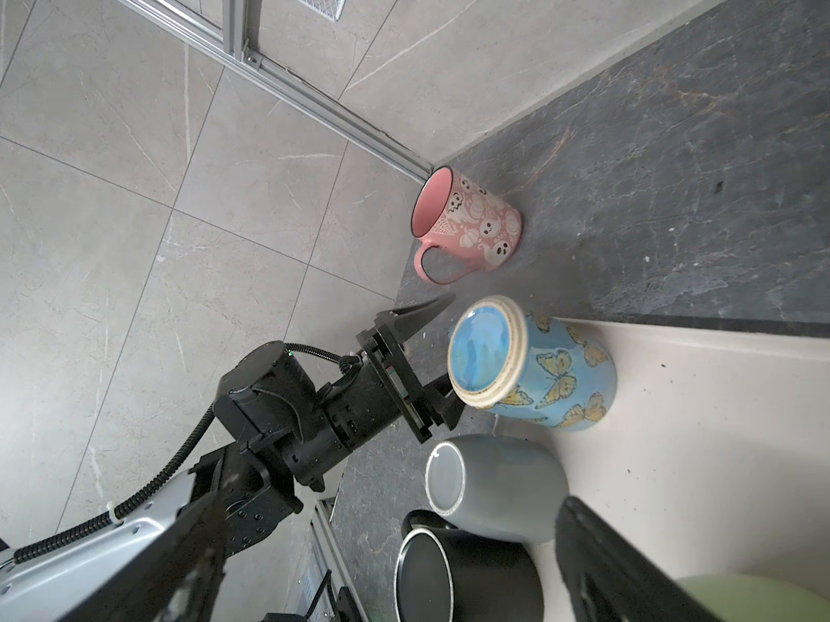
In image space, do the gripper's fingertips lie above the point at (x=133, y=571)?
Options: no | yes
yes
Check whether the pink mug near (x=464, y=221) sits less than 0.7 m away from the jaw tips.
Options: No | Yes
Yes
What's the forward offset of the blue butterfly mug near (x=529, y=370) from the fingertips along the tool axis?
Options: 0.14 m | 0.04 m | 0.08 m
0.14 m
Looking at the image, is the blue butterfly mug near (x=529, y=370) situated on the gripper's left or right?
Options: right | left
right
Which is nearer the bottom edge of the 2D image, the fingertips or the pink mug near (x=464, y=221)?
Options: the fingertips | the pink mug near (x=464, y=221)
the fingertips
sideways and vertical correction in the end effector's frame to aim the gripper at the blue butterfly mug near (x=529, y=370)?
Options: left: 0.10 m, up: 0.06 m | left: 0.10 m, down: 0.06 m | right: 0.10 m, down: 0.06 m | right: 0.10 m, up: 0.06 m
right: 0.10 m, down: 0.06 m
